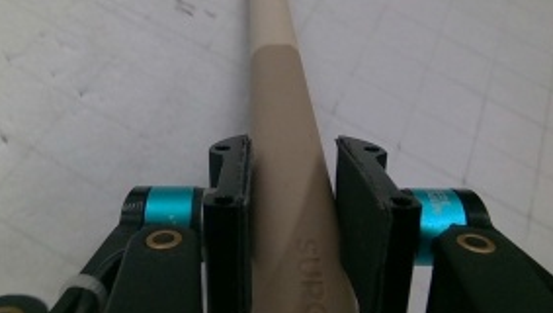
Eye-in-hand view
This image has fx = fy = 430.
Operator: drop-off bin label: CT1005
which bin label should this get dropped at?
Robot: CT1005
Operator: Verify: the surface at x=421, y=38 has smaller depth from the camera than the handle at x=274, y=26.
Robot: no
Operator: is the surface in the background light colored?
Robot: Yes, it's light grey.
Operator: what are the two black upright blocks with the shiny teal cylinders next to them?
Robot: They're the jaws of the gripper.
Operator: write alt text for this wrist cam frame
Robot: A long tan object with raised lettering sits between two black gripper jaws over a pale surface with faint grid lines.
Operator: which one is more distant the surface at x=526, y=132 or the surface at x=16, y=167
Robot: the surface at x=526, y=132
